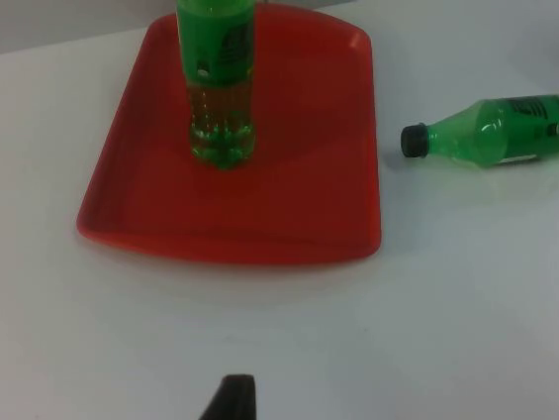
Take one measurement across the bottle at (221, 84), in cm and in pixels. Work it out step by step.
Physical size ≈ 5.3 cm
Opposite edges: (187, 84), (251, 84)
Size in the image = 251 - 187 = 64 px
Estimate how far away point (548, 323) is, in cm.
47.1
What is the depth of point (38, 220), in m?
0.52
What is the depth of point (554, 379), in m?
0.44
